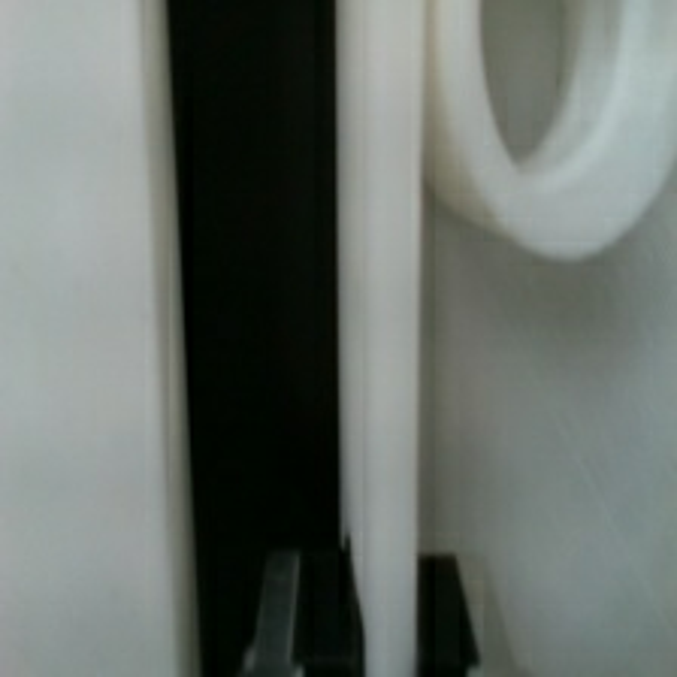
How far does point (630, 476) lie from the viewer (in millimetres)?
115

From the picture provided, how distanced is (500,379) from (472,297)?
1.4 centimetres

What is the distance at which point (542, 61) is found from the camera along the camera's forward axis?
0.305 feet

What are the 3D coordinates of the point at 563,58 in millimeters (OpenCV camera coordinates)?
(42, -30, 92)

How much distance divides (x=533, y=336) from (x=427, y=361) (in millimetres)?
26

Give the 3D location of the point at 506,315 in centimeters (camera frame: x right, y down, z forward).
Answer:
(3.7, -0.2, 11.0)

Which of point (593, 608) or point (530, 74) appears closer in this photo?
point (530, 74)

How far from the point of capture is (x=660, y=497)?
117 mm

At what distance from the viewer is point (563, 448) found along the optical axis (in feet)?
0.388

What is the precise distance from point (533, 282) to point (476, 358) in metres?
0.016

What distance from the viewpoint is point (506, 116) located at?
0.306 ft

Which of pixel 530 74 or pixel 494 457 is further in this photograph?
pixel 494 457

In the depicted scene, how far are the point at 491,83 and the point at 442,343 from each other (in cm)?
3.3

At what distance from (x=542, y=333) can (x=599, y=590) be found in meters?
0.041

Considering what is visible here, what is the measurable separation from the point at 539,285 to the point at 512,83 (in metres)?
0.030

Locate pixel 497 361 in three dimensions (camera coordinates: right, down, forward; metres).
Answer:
(0.036, 0.004, 0.111)

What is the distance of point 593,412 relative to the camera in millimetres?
115

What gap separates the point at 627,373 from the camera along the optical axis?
11.0cm

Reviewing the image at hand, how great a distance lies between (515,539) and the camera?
120mm

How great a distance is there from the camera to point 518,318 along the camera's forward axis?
0.110 meters

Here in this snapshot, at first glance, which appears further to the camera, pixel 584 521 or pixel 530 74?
pixel 584 521
